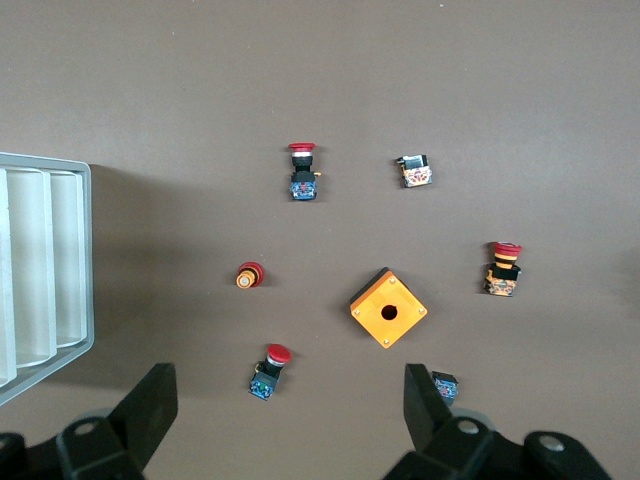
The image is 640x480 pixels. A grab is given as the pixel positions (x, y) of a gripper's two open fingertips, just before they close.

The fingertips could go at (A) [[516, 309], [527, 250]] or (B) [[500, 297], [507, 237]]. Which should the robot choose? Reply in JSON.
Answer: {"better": "B", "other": "misses"}

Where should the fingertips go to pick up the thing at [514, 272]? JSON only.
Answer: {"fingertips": [[495, 297], [507, 237]]}

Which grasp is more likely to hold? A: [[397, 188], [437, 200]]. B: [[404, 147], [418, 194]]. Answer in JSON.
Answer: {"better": "B", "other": "slips"}

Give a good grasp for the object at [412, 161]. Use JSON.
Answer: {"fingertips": [[394, 176], [432, 164]]}

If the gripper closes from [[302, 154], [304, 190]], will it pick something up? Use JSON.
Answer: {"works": false, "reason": "too_narrow"}

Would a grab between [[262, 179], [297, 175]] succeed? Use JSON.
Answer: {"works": false, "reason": "finger_hits_object"}

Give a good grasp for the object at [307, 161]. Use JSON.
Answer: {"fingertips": [[286, 173], [321, 172]]}

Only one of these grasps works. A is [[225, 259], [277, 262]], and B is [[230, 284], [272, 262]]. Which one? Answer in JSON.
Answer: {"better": "B", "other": "slips"}

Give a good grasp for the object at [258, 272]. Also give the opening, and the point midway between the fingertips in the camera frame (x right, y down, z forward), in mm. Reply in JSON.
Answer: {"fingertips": [[224, 272], [276, 277]], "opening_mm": 77, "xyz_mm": [-106, 45, 571]}

